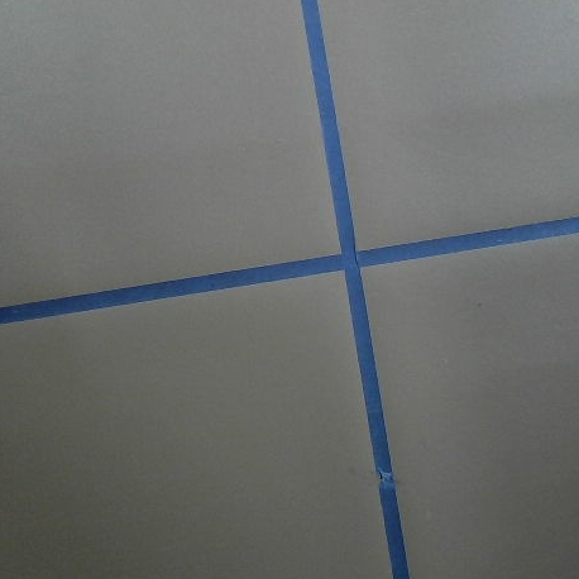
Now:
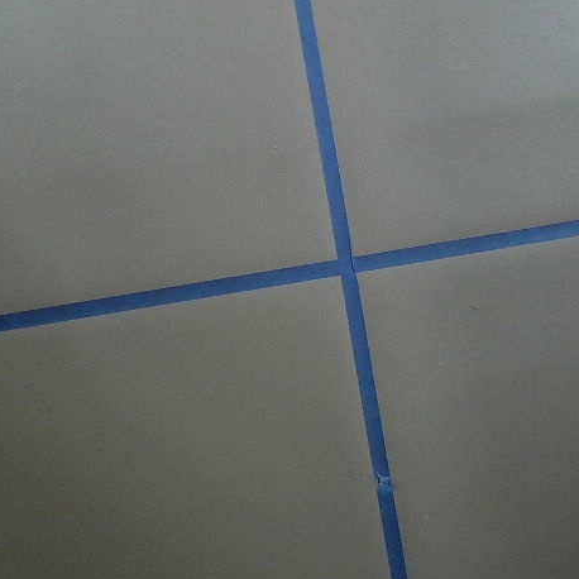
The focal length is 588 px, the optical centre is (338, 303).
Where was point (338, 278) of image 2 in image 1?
[341, 273]
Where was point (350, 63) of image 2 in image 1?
[356, 56]
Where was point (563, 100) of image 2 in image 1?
[570, 95]
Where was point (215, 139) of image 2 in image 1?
[219, 132]
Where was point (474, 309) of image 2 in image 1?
[478, 305]
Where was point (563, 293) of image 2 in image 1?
[568, 290]
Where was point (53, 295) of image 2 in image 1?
[55, 287]
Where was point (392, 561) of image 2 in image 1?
[394, 558]
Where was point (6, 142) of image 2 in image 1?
[8, 132]
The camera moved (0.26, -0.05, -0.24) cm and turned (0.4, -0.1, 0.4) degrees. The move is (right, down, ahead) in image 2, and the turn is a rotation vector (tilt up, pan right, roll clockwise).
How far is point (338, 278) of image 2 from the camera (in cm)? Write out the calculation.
In image 1: (341, 273)
Lens distortion: small
Corrected for the turn = (341, 273) rotated by (-0.4, 0.1, -0.4) degrees = (342, 277)
Parallax in x = 342 − 338 = 4 px, too small to triangulate
Depth by eye ≈ 36.1 cm
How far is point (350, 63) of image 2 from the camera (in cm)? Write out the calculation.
In image 1: (356, 56)
Lens distortion: small
Corrected for the turn = (356, 56) rotated by (-0.4, 0.1, -0.4) degrees = (355, 61)
Parallax in x = 355 − 350 = 5 px, too small to triangulate
Depth by eye ≈ 36.2 cm
